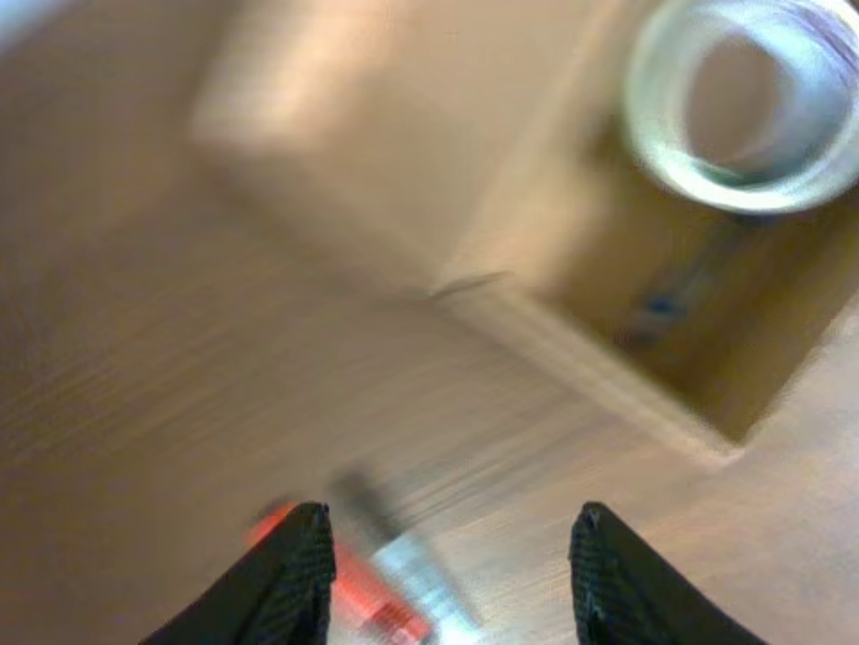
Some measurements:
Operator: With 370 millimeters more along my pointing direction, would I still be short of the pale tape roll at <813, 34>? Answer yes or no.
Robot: no
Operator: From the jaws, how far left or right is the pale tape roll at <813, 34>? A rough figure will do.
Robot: right 16 centimeters
